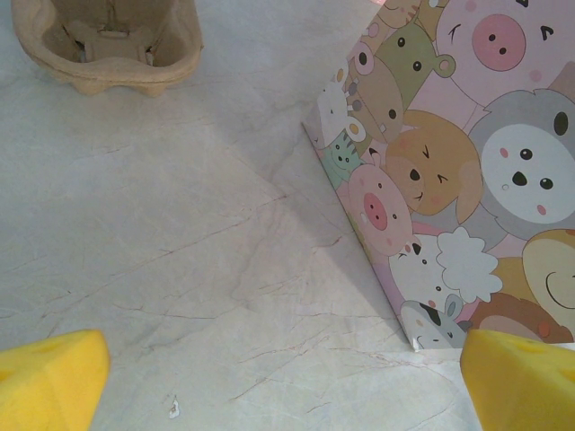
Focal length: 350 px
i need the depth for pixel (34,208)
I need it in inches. I'd say 8.2 in.
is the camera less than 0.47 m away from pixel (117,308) yes
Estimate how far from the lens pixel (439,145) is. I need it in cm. Estimated at 19.1 cm.
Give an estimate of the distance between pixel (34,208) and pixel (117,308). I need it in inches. 3.1 in
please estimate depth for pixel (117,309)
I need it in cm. Maybe 20.6 cm.
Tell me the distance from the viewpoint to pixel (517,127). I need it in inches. Close to 6.1 in.
